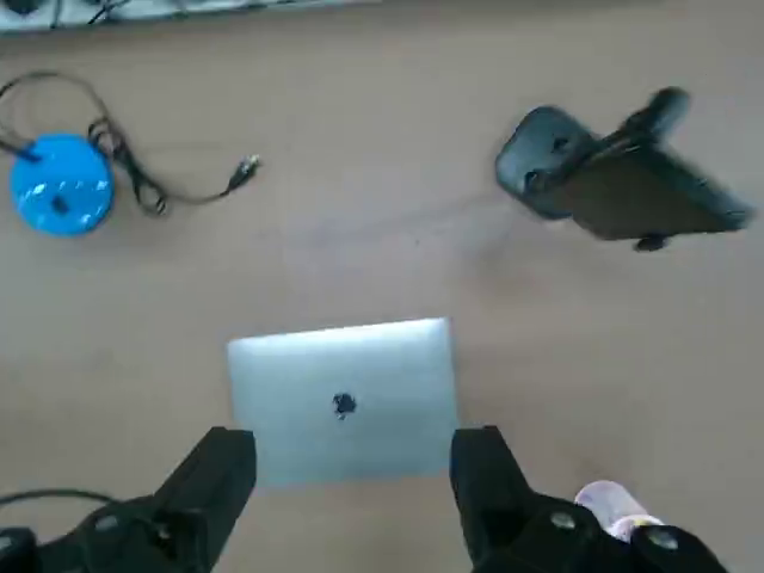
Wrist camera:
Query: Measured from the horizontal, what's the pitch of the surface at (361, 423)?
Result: around 1 degree
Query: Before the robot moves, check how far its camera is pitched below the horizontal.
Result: around 87 degrees
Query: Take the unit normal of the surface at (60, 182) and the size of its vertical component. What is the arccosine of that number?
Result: around 2 degrees
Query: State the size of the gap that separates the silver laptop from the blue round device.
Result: around 0.24 m
